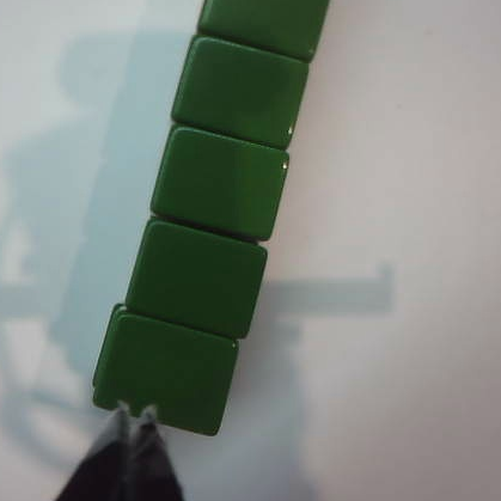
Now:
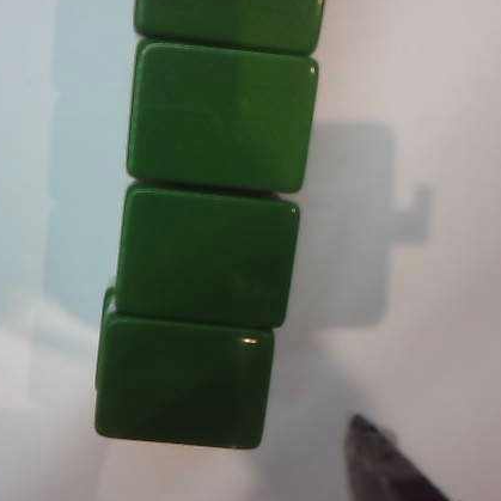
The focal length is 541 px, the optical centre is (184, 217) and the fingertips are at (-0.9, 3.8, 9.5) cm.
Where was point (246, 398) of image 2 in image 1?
[212, 391]
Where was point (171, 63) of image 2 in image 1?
[192, 141]
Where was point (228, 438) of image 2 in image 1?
[197, 421]
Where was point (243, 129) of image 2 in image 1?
[234, 191]
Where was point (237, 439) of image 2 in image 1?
[203, 423]
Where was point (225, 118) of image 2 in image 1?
[223, 182]
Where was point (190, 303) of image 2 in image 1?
[180, 310]
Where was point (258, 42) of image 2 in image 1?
[251, 136]
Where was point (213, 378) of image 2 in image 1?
[189, 370]
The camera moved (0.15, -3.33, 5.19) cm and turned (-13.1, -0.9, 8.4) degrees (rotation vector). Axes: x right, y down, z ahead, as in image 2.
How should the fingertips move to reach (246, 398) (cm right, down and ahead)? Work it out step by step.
In image 1: (212, 391)
Lens distortion: small
With the camera's turn undone = (212, 391) rotated by (13.1, 0.9, -8.4) degrees = (234, 256)
Parallax in y = 256 − 398 = -142 px
Pixels from centre = 256 − 217 = 39 px
Depth = (focal length × move down − pixels from centre × move ahead) ÷ parallax = (541 × (-3.33) − 39 × 5.19) ÷ (-142) = (-1801.53 − 202.41) ÷ (-142) = -2003.94 ÷ (-142) = 14.1 cm
Right of the camera = (x − centre x) × depth ÷ focal length = (246 − 184) × 14.1 ÷ 541 = 1.6 cm
Down from the camera = (y − centre y) × depth ÷ focal length = (398 − 217) × 14.1 ÷ 541 = 4.7 cm
Offset = (right, down, depth) − fingertips = (1.6, 4.7, 14.1) − (-0.9, 3.8, 9.5) = (2.5, 0.9, 4.6) cm
If I closed now, would that point be between the fingertips? no
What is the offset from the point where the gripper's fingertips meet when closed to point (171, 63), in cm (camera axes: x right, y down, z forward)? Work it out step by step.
In image 1: (192, 141)
Lens distortion: small
With the camera's turn undone = (192, 141) rotated by (13.1, 0.9, -8.4) degrees = (180, 8)
Parallax in y = 8 − 63 = -55 px
Pixels from centre = 8 − 217 = -209 px
Depth = (focal length × move down − pixels from centre × move ahead) ÷ parallax = (541 × (-3.33) − (-209) × 5.19) ÷ (-55) = (-1801.53 − (-1084.71)) ÷ (-55) = -716.82 ÷ (-55) = 13.0 cm
Right of the camera = (x − centre x) × depth ÷ focal length = (171 − 184) × 13.0 ÷ 541 = -0.3 cm
Down from the camera = (y − centre y) × depth ÷ focal length = (63 − 217) × 13.0 ÷ 541 = -3.7 cm
Offset = (right, down, depth) − fingertips = (-0.3, -3.7, 13.0) − (-0.9, 3.8, 9.5) = (0.6, -7.5, 3.5) cm
If I closed now, would that point be between the fingertips? no
